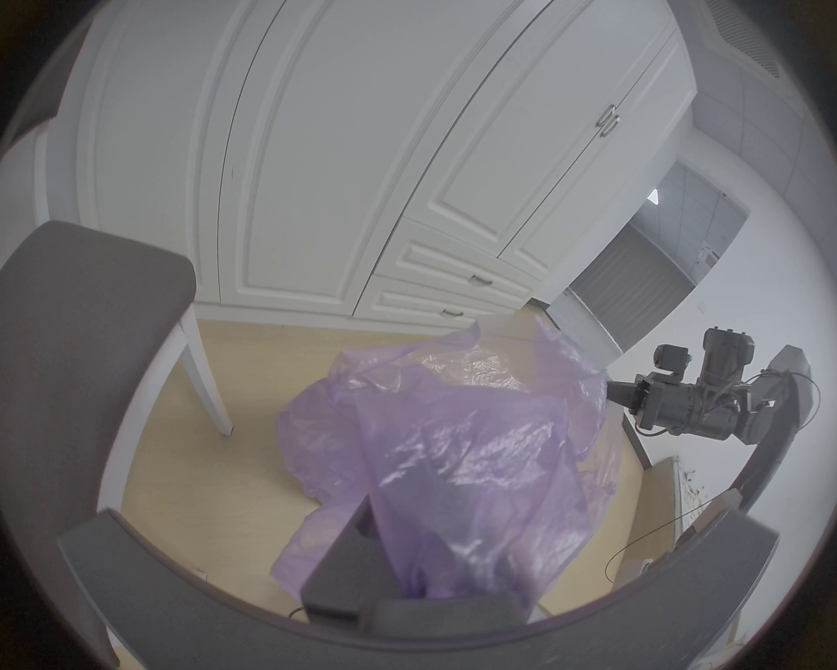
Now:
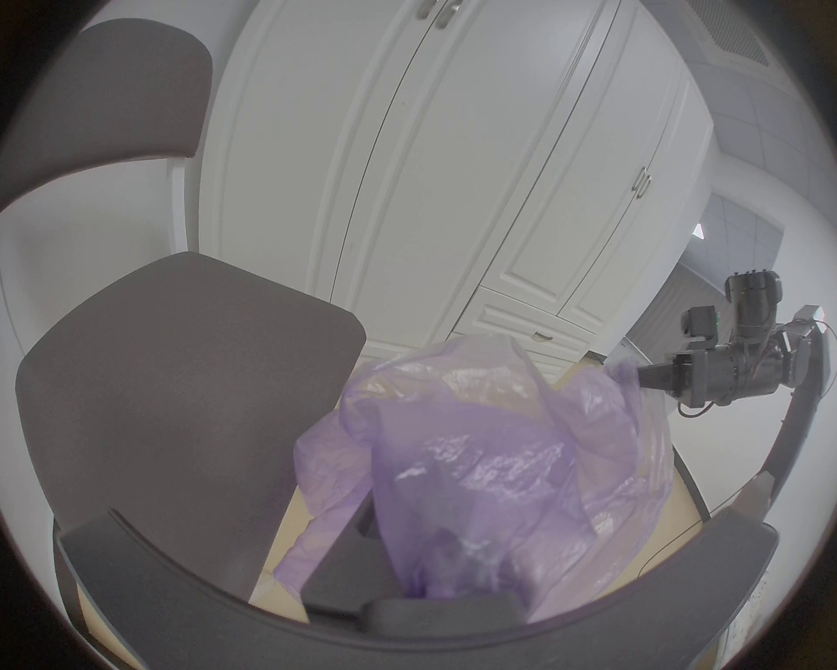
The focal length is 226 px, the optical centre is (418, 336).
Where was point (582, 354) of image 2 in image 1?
[524, 301]
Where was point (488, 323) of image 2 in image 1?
[415, 263]
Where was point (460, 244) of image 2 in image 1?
[374, 163]
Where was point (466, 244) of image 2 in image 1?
[382, 163]
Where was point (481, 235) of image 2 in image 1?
[403, 151]
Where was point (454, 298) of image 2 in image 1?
[370, 231]
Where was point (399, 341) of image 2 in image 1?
[310, 287]
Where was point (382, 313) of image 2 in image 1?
[283, 255]
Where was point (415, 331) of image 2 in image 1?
[326, 274]
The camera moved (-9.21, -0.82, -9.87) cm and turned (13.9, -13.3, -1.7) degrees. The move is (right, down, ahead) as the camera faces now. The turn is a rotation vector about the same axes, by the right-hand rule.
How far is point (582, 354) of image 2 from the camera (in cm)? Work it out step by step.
Match in image 1: (524, 301)
Lens distortion: too large to triangulate
Depth by eye ≈ 100.6 cm
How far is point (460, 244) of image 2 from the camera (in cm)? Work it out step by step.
Match in image 1: (374, 163)
Lens distortion: too large to triangulate
Depth by eye ≈ 57.2 cm
